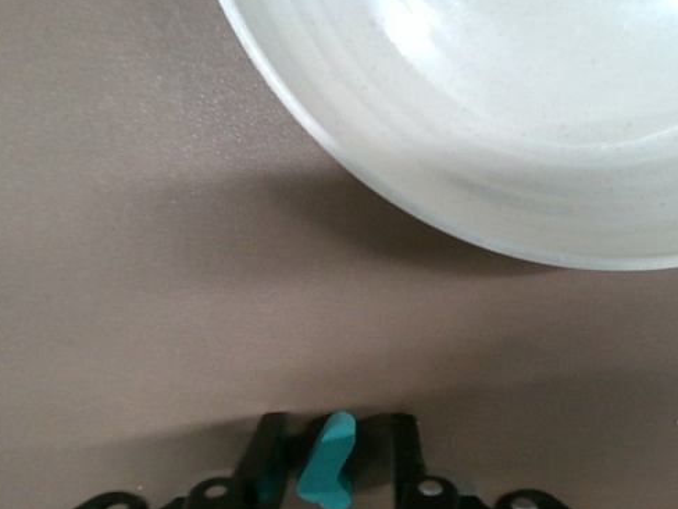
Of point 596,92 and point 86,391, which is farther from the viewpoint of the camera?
point 86,391

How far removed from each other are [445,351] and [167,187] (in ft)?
0.294

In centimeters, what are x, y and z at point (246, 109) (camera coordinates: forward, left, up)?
(14.3, 2.4, 3.9)

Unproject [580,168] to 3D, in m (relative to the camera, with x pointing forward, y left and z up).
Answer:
(0.136, -0.063, 0.022)

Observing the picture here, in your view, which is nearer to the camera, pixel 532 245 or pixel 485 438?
pixel 532 245

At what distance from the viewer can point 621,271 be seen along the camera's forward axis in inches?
5.86

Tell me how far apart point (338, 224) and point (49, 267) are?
0.264 ft

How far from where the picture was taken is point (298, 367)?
6.14 inches

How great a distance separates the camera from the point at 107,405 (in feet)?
0.523

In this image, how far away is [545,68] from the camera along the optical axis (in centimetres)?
13.5

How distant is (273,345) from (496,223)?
71 millimetres

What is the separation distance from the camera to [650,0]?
131 millimetres

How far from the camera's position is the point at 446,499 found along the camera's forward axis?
0.371ft

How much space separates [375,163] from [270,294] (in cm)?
5.1

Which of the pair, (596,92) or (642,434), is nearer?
(596,92)

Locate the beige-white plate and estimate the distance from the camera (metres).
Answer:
(521, 56), 0.135 metres

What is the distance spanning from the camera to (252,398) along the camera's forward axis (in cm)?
15.8

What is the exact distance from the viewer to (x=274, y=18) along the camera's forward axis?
0.121m
